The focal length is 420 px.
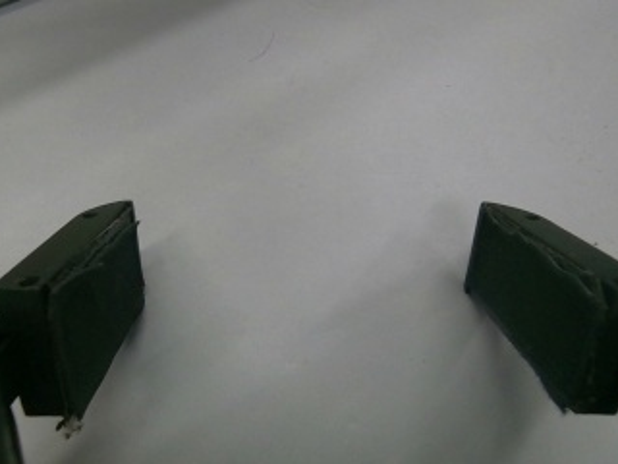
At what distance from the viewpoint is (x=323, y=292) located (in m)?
0.104

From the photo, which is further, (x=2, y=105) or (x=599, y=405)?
(x=2, y=105)

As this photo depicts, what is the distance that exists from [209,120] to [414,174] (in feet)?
0.203

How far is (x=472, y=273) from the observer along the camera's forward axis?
0.335ft

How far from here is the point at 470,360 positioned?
0.330 ft

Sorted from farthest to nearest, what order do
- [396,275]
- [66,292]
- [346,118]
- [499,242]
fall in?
1. [346,118]
2. [396,275]
3. [499,242]
4. [66,292]

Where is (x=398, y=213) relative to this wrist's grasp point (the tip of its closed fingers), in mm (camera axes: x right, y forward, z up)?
(23, 4, 7)

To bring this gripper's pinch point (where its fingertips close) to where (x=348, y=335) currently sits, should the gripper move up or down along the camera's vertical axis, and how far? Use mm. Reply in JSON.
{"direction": "down", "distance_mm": 22}

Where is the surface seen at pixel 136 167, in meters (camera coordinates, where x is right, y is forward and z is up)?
(-0.049, 0.115, 0.018)

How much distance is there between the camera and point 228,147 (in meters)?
0.120

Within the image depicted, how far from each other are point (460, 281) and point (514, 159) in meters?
0.044

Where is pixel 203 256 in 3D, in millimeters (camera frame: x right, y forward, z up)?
(-27, 105, -6)

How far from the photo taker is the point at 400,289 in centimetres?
10.7

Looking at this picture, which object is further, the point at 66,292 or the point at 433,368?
the point at 433,368

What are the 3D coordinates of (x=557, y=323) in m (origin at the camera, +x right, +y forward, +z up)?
(0.039, 0.069, -0.015)

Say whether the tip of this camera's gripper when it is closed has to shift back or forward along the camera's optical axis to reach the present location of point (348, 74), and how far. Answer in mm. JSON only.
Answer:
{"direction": "forward", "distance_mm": 24}

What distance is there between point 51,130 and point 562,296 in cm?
13.1

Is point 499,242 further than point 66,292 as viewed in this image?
Yes

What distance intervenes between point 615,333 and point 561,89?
0.349 feet

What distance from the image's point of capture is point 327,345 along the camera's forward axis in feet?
0.324

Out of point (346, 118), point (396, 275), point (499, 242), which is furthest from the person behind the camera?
point (346, 118)

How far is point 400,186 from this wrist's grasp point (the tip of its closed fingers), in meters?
0.029

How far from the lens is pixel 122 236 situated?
7.8 cm

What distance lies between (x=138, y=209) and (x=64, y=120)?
0.040 m

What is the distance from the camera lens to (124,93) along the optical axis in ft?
0.411

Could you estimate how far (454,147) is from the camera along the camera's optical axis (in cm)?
12.7

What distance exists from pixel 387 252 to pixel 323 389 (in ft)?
0.125
